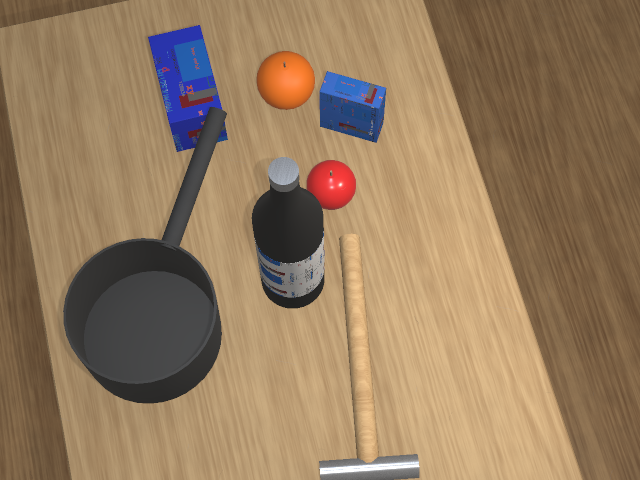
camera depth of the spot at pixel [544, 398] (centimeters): 139
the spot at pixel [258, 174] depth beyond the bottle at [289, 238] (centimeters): 25
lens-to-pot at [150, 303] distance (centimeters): 144
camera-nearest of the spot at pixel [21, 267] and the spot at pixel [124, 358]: spot at pixel [124, 358]
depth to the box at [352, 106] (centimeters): 145
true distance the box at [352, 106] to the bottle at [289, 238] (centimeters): 26
